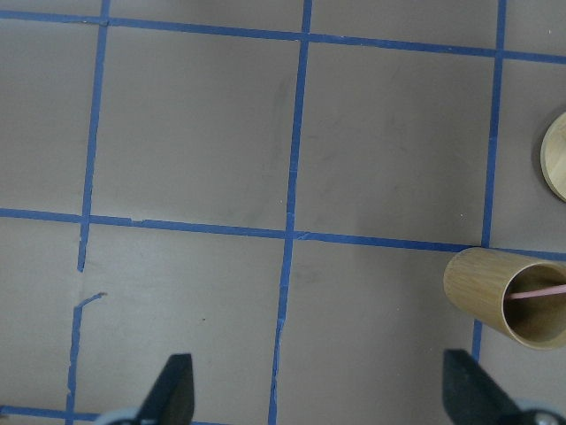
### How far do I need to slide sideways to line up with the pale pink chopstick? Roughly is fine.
23 centimetres right

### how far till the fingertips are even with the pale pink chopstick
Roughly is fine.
25 centimetres

